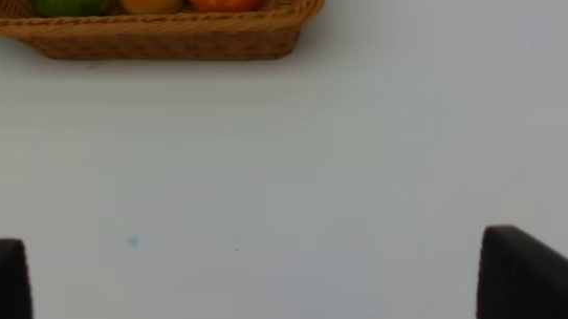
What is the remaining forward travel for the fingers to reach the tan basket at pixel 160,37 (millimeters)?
approx. 403mm
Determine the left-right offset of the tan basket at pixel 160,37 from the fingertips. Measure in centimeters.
6.1cm to the left
